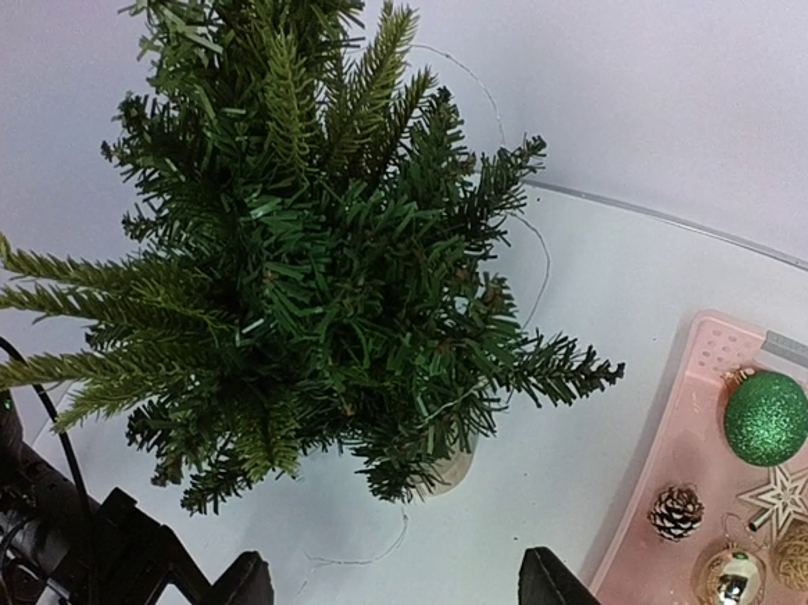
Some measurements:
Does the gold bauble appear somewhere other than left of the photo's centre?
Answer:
yes
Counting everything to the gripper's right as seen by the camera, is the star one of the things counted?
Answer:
yes
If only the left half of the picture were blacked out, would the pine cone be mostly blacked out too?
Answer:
no
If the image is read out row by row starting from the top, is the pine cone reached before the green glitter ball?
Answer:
no
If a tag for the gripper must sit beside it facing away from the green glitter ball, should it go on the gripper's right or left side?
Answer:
left
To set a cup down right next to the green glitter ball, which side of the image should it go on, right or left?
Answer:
right
